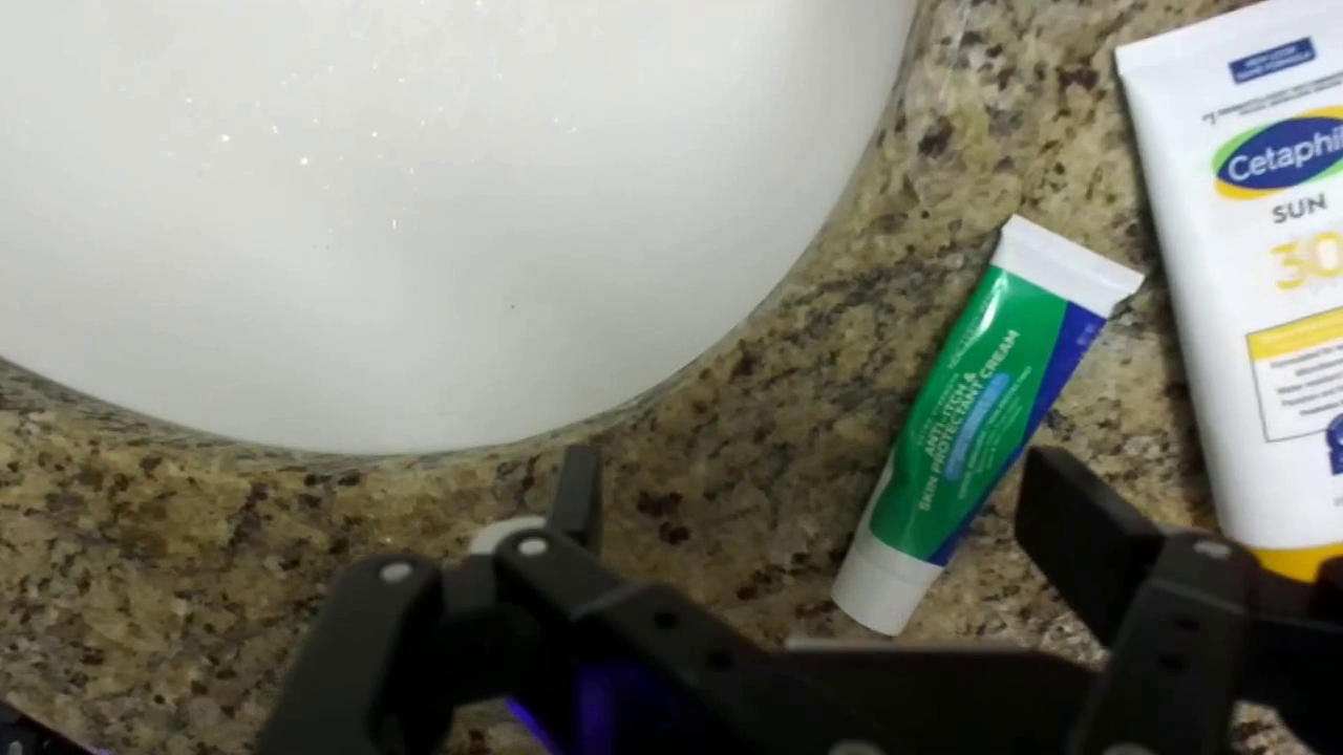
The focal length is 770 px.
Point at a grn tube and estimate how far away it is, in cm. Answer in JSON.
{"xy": [1046, 297], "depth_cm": 19.5}
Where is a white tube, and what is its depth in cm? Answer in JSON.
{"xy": [1233, 82], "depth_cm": 18.0}
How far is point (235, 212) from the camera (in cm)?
20.9
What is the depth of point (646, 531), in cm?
23.2
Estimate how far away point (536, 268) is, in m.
0.21
